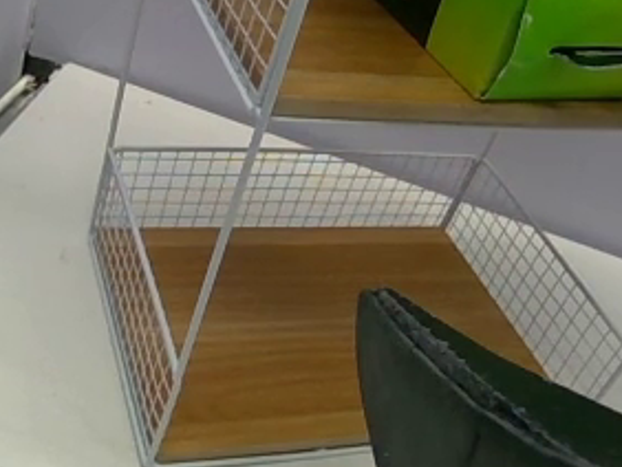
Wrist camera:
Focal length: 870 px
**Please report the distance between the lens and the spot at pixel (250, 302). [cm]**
59.0 cm

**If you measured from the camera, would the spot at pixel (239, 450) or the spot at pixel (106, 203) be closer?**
the spot at pixel (239, 450)

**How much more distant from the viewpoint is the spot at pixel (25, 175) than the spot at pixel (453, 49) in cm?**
24.1 cm

